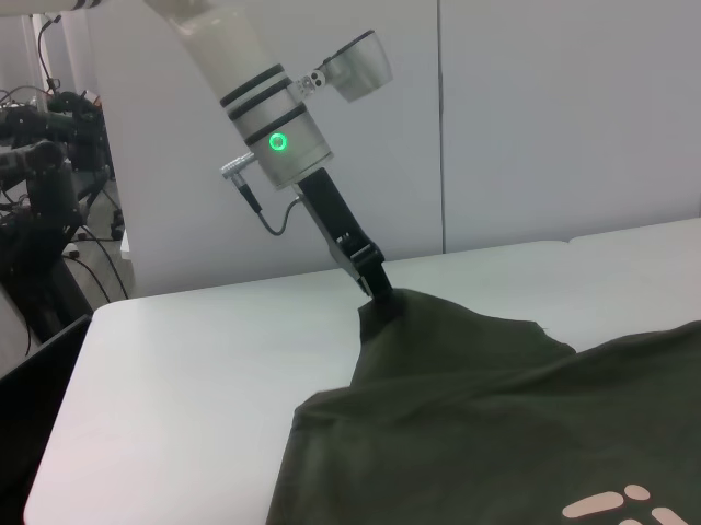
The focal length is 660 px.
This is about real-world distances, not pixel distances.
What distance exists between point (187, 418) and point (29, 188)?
1.09 m

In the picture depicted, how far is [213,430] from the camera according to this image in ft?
1.66

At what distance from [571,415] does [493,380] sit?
0.234 feet

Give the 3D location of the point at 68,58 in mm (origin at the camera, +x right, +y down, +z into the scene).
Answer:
(-1734, -1246, 4033)

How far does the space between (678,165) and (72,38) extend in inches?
155.02

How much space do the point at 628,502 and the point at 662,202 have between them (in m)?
0.65

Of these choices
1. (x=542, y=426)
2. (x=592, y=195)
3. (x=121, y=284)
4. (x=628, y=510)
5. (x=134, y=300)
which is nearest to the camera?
(x=628, y=510)

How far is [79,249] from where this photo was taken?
2136 millimetres

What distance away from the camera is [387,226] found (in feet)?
2.86

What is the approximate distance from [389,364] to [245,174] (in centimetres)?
35.6

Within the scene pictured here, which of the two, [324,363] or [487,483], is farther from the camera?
[324,363]

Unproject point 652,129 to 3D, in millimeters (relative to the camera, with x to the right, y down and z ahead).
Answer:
(396, -182, 899)

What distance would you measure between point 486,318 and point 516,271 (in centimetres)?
16.0

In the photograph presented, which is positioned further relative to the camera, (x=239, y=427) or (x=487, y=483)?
(x=239, y=427)

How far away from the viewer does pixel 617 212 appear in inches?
36.52

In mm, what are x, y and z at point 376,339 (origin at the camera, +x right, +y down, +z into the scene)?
(18, 69, 613)

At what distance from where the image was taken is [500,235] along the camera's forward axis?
35.61 inches

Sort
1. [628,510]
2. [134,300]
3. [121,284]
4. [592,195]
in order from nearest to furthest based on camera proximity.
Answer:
[628,510]
[134,300]
[592,195]
[121,284]

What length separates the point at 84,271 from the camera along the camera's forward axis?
203.7 centimetres

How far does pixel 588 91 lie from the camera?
86.6 cm

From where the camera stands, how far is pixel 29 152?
137.9cm

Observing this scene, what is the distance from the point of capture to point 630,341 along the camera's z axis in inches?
22.46

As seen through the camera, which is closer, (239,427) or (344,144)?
(239,427)
